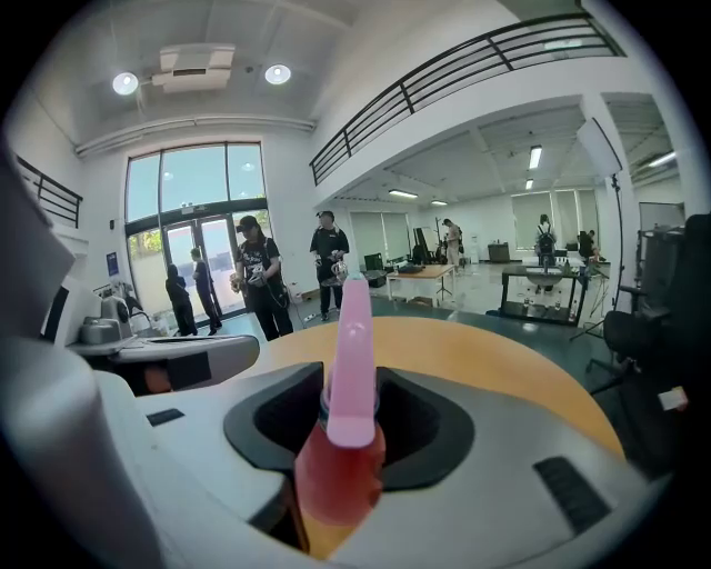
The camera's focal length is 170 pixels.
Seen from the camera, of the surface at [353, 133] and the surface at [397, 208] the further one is the surface at [397, 208].
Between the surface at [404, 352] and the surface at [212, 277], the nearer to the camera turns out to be the surface at [404, 352].
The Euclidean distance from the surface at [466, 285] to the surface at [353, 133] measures 405 centimeters.
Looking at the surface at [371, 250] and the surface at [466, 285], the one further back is the surface at [371, 250].
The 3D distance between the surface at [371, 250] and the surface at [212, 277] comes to 426 centimeters.
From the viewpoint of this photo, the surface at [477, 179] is 318 centimeters away.
